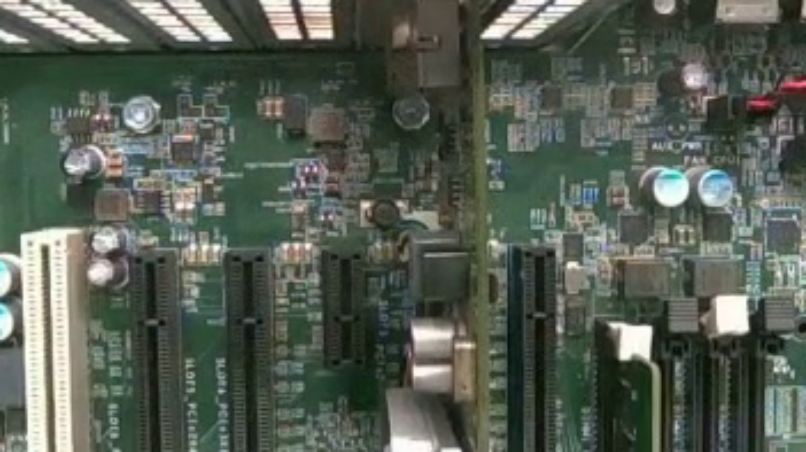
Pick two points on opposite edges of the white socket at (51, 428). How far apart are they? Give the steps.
True span: about 1.3 cm
Endpoints: (28, 429), (90, 427)
Apparent span = sqrt((90 - 28)^2 + (429 - 427)^2) = 62 px
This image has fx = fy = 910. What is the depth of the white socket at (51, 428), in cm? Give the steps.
Depth = focal length * true span / apparent span = 910 * 1.3 / 62 = 19.1 cm
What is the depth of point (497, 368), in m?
0.200
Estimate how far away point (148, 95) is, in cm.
19.7
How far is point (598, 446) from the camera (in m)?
0.202
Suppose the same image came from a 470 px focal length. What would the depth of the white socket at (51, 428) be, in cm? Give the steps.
Depth = focal length * true span / apparent span = 470 * 1.3 / 62 = 9.9 cm
